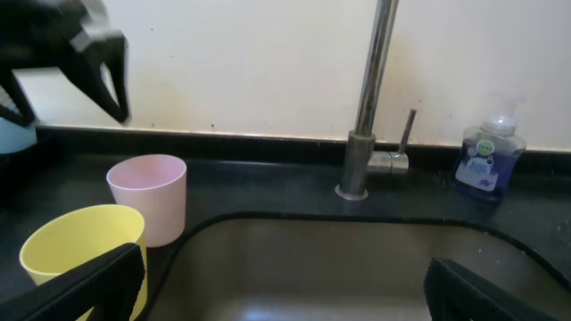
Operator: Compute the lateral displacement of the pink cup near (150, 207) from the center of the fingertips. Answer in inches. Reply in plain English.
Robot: Compared with the fingertips, the pink cup near (150, 207) sits off to the side by 5 inches to the left.
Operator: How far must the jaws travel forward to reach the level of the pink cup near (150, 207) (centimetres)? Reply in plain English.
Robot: Along the gripper's pointing direction, the pink cup near (150, 207) lies ahead of the fingertips by 16 centimetres.
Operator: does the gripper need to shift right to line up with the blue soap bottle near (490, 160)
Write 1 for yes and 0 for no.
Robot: 1
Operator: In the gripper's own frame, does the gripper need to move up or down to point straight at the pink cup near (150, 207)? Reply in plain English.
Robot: In the tool frame, pointing straight at the pink cup near (150, 207) requires the gripper to move down.
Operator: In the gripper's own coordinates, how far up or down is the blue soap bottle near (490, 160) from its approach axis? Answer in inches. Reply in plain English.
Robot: The TCP, moving up or down in the gripper's own frame to center on the blue soap bottle near (490, 160), needs to go 5 inches down.
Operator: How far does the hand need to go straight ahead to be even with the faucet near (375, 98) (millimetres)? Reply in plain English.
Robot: To be level with the faucet near (375, 98), the gripper must still advance 299 millimetres.
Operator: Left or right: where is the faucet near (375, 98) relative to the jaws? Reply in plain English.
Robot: With the gripper as reference, the faucet near (375, 98) sits to the right.
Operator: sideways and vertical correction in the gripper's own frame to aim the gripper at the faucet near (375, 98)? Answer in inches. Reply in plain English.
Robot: The sideways and vertical offset from the gripper's axis to the faucet near (375, 98) is 4 inches to the right and 1 inch down.
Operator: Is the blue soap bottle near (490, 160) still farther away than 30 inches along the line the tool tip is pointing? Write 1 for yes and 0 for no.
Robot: 0
